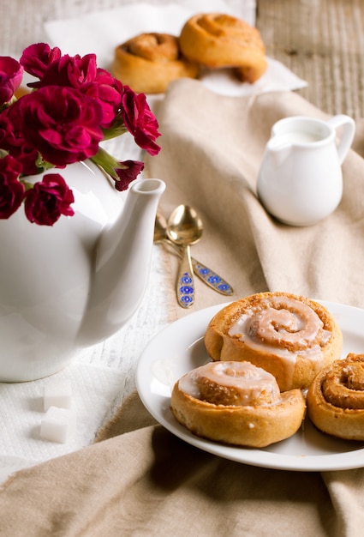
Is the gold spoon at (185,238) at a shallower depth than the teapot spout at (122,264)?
no
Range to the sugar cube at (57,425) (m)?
That's 0.711m.
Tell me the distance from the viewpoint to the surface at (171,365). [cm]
Roughly 74.0cm from the viewpoint.
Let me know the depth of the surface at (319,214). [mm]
Close to 950mm.
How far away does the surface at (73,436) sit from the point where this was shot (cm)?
About 72.1cm.
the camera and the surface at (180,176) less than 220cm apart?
yes
